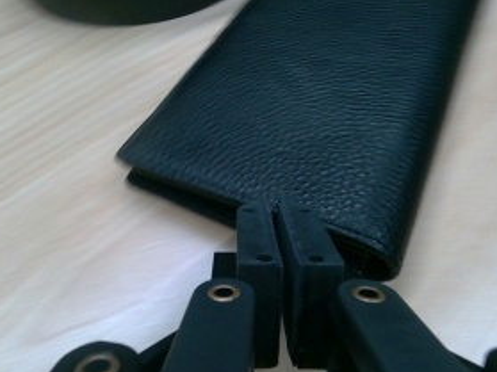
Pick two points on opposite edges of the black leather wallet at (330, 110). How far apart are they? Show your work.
Physical size ≈ 9.4 cm
Edges: (188, 70), (433, 140)
Apparent size = √((433 − 188)² + (140 − 70)²) = 255 px
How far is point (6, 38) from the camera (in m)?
0.20
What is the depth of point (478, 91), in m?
0.15
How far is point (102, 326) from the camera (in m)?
0.11
